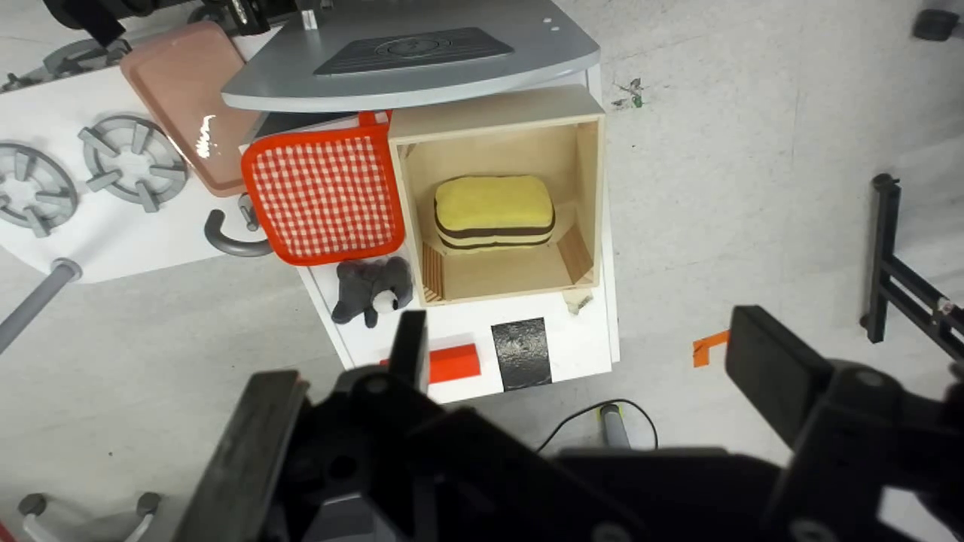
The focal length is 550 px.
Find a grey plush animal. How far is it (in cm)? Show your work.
Position in the image: (371, 287)
Opposite edges: (366, 261), (375, 325)
Apparent size = √((375 - 366)² + (325 - 261)²) = 65 px
Real size ≈ 5.2 cm
Depth = focal length · real size / apparent size = 550 · 5.2 / 65 = 44.0 cm
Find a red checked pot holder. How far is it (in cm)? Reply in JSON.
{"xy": [328, 192], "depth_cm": 40.7}
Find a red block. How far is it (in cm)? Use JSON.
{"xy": [454, 362], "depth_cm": 50.8}
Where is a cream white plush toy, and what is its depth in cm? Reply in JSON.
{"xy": [492, 205], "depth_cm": 38.2}
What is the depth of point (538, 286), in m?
0.407
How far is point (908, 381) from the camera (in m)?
1.830
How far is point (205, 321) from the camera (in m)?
1.505
